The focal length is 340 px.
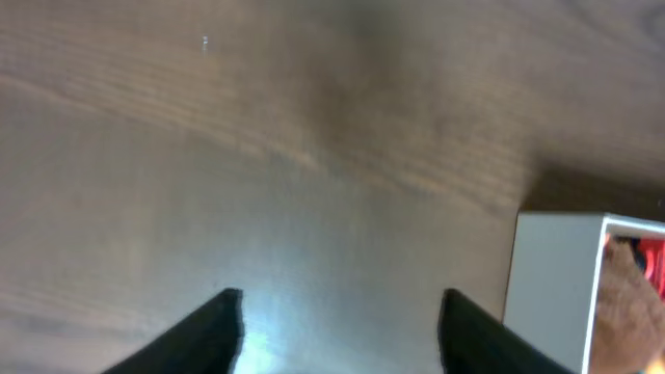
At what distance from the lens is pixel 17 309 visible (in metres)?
0.30

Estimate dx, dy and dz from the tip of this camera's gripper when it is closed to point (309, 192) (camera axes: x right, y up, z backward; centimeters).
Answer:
(-2.4, 2.9, -23.0)

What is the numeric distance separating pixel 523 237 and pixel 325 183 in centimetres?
19.8

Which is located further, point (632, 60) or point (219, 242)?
point (632, 60)

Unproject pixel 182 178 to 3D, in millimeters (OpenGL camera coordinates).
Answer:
(-144, 9, -317)

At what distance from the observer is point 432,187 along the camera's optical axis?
33.4 centimetres

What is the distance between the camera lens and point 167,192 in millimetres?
315

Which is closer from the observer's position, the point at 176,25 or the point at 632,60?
the point at 176,25

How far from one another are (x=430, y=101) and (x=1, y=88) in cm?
40.7

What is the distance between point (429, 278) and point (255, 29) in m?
0.30

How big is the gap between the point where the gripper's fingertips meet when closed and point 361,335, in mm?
250

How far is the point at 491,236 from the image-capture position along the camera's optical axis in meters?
0.34

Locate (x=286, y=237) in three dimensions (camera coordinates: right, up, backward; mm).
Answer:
(-46, -47, -321)

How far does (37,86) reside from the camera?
31.3 cm

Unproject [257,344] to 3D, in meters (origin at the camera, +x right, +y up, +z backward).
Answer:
(-0.072, -0.146, -0.312)

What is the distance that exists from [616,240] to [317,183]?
26.5cm

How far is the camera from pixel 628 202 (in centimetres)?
34.9

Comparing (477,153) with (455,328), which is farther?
(477,153)

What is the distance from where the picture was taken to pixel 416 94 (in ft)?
1.11

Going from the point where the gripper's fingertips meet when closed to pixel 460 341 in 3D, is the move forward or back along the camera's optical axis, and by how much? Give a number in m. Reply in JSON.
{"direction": "back", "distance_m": 0.018}

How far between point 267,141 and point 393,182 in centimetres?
12.8

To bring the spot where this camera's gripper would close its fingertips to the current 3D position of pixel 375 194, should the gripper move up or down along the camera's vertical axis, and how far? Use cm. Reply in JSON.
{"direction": "up", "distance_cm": 2.7}

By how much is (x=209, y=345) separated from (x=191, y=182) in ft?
0.89

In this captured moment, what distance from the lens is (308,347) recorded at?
0.32m

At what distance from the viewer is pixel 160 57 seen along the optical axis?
1.061 feet

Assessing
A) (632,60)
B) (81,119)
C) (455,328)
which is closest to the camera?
(455,328)

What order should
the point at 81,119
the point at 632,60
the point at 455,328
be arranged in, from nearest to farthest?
the point at 455,328 < the point at 81,119 < the point at 632,60
